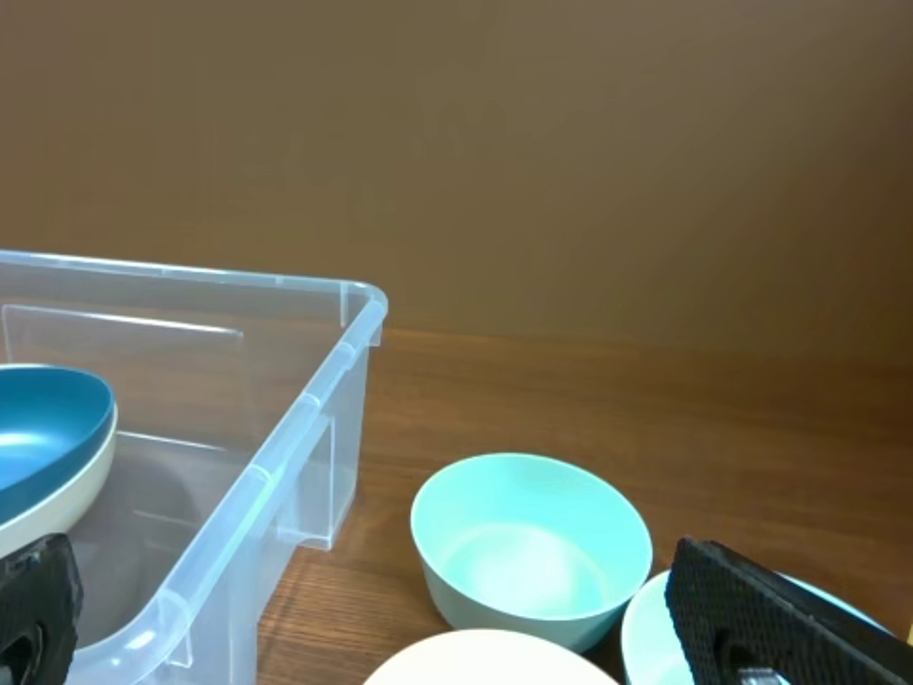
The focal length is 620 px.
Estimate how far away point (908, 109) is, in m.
0.50
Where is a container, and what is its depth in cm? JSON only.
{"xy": [229, 351], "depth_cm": 40.6}
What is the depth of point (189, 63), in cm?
56.2
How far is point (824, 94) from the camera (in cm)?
50.1
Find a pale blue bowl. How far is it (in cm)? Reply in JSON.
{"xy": [529, 531], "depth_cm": 36.4}
